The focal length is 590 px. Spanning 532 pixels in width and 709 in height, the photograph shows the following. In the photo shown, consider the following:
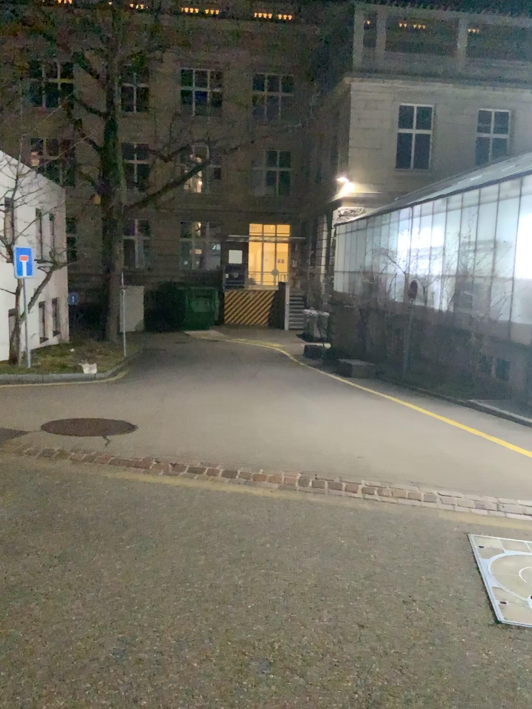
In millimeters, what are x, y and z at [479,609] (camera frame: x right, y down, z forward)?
(1133, 1388, 3117)

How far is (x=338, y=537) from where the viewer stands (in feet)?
12.8

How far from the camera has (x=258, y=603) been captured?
3045 millimetres

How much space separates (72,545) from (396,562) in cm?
196

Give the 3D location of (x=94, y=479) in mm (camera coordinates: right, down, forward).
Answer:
(-1348, 1046, 4660)

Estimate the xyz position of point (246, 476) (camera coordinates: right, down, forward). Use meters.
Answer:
(-0.15, 1.08, 4.91)

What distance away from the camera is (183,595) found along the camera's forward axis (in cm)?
308

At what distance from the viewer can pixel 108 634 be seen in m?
2.71

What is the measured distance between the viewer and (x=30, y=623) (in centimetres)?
276

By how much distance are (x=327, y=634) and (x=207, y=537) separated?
3.87 feet

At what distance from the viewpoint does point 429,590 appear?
10.8 feet

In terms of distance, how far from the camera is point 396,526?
412 centimetres

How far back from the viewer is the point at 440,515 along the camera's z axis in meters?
4.34

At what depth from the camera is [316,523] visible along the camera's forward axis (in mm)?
4113

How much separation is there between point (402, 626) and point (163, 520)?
1.74m
